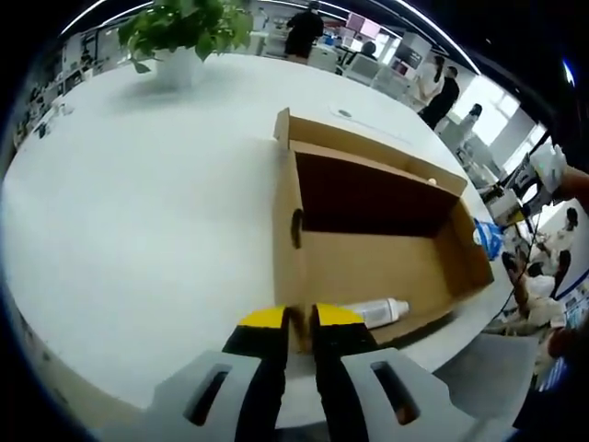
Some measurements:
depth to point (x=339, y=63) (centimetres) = 217.1
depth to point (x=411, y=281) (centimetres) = 22.8
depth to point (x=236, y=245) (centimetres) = 19.3
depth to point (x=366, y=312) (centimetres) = 16.0
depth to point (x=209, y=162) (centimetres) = 24.2
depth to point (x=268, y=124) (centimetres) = 33.3
